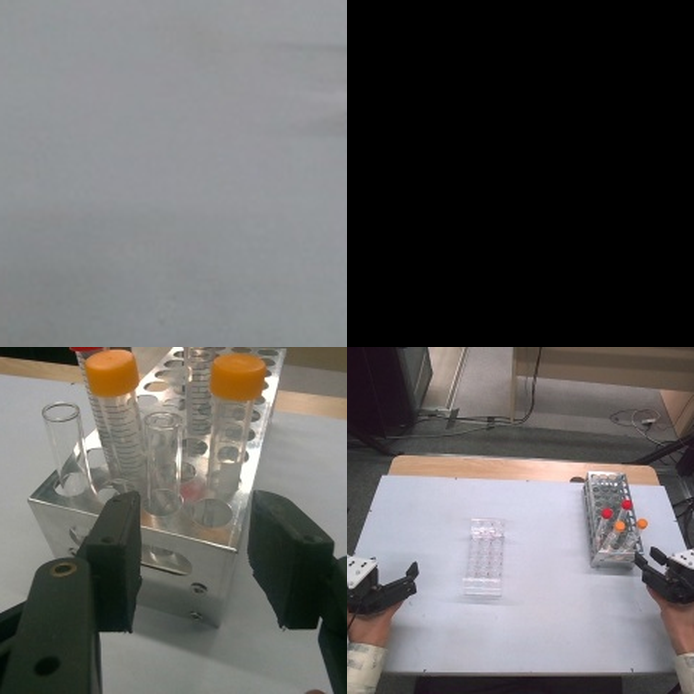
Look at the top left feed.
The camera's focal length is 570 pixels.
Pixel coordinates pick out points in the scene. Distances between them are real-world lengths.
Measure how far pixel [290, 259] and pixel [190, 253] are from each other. Estimated: 35 mm.
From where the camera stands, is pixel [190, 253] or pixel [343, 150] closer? Pixel [190, 253] sits closer.
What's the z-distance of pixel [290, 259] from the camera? I'd say 200 mm.
